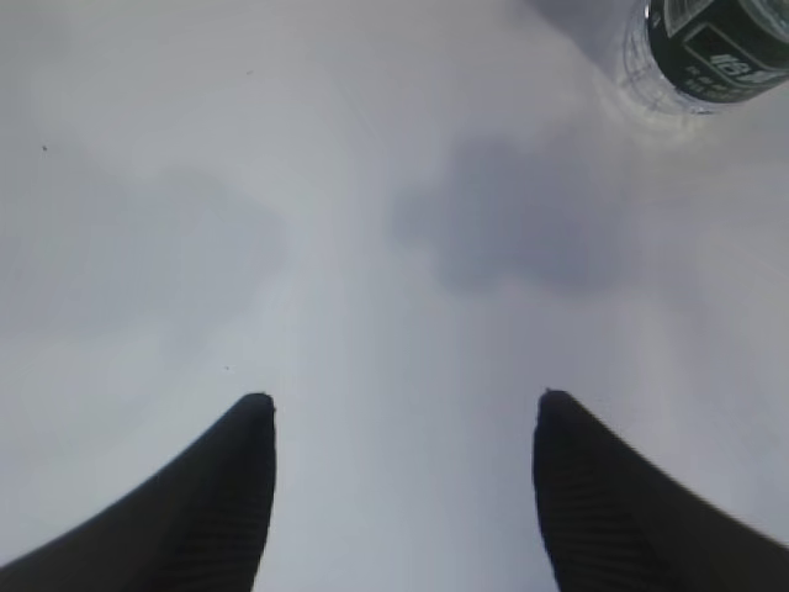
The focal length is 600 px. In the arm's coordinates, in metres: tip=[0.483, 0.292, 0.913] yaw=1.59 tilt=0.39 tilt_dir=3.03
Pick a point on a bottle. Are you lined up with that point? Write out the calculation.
Bottle: at (699, 56)
Where the gripper would land: (383, 355)
Gap right in the image ≈ 0.107 m
Gap up in the image ≈ 0.111 m
Image right, in the arm's axes = (cos(yaw), sin(yaw)) = (cos(1.59), sin(1.59)) = (-0.019, 1.000)
Image up, in the arm's axes = (-sin(yaw), cos(yaw)) = (-1.000, -0.019)
Move = gap right * image right + gap up * image up = 0.107 * (-0.019, 1.000) + 0.111 * (-1.000, -0.019) = (-0.113, 0.105) m
New position = tip + move = (0.483, 0.292) + (-0.113, 0.105) = (0.370, 0.397) m
Distance to move = sqrt((-0.113)^2 + 0.105^2) = 0.154 m
Lined up (within 0.02 m)? 0.154 >= 0.02, so no
